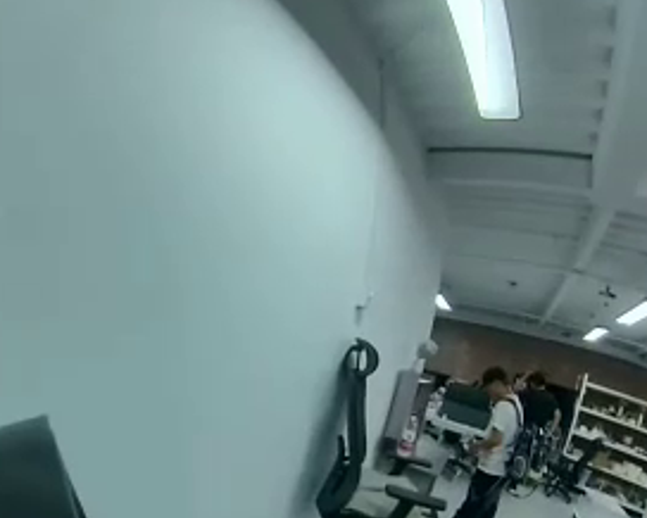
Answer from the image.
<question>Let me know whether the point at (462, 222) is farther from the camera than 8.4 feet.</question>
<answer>Yes</answer>
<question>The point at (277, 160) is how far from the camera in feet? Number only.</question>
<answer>3.7</answer>
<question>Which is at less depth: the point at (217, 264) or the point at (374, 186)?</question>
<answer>point at (217, 264)</answer>
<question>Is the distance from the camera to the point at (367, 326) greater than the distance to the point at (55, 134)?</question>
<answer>Yes</answer>
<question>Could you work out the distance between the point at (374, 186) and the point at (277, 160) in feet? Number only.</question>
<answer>2.6</answer>
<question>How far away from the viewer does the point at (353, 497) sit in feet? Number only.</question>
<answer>4.4</answer>
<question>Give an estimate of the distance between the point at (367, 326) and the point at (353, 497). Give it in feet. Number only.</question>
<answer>2.8</answer>
